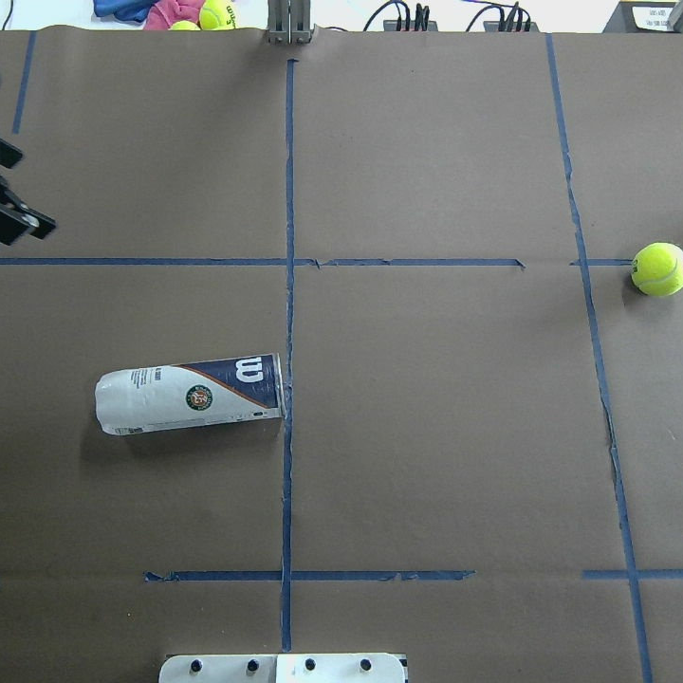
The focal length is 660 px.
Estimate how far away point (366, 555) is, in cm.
76.4
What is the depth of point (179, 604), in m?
0.74
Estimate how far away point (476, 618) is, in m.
0.74
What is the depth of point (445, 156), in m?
0.96
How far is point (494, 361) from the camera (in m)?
0.85
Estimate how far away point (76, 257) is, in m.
0.90
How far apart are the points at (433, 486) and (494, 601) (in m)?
0.14
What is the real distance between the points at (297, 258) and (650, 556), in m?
0.56
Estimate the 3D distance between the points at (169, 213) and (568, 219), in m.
0.56
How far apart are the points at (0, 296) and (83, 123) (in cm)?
28.9
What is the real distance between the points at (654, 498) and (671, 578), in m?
0.09
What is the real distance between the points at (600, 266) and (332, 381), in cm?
40.0
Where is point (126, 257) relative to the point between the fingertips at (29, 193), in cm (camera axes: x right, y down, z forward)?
2.4, 2.8, 25.9
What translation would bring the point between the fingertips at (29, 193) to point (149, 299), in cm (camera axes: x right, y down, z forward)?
5.8, 8.6, 24.2
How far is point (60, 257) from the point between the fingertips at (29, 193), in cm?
26.9
